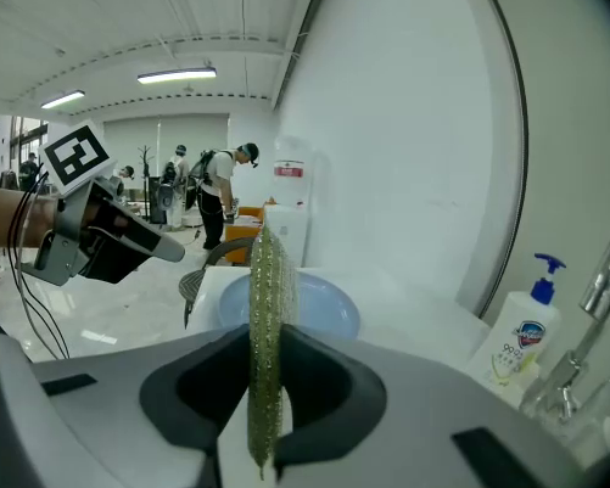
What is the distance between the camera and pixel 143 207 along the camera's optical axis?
2.967 m

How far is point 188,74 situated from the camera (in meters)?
1.559

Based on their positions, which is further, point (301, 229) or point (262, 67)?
point (262, 67)

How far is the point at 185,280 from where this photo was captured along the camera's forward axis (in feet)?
3.136

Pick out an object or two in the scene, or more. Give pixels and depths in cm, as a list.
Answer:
- scrubber (267, 309): 9.7 cm

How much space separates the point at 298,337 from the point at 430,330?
1.255ft

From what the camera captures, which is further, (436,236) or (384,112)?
(384,112)

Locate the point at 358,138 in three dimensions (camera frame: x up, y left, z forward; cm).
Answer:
(44.0, -23.9, 71.4)

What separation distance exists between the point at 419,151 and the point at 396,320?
0.423m

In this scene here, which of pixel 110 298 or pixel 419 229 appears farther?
pixel 110 298

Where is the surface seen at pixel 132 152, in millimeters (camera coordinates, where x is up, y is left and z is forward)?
(1936, 3582, 2584)

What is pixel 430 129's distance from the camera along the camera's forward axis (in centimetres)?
39.1

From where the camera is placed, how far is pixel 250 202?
3.524m

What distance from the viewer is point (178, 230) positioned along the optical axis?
9.609 ft

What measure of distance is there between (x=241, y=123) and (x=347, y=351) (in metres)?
4.129

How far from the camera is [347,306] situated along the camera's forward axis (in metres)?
0.356

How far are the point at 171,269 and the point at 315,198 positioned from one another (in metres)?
1.740

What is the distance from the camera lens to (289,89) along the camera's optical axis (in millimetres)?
2190
